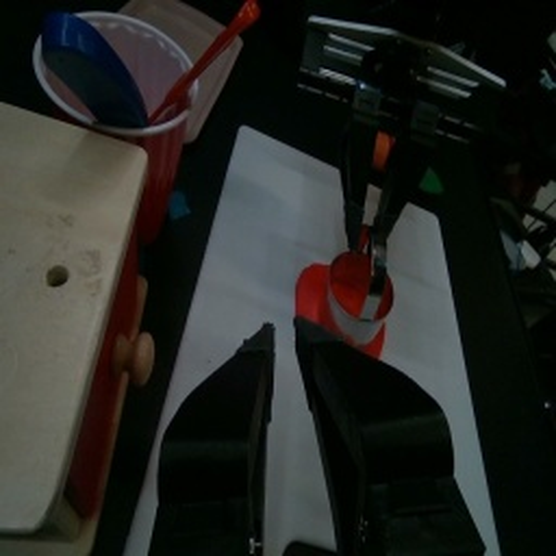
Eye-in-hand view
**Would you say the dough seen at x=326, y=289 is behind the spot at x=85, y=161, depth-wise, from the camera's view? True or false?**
True.

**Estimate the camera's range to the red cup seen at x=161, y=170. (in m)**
Around 0.243 m.

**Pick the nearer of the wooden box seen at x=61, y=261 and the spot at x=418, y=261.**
The wooden box seen at x=61, y=261.

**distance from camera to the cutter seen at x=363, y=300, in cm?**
Around 28.6 cm.

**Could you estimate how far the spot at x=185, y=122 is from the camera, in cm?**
Around 23.9 cm.

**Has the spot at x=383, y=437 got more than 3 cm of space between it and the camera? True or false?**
True.

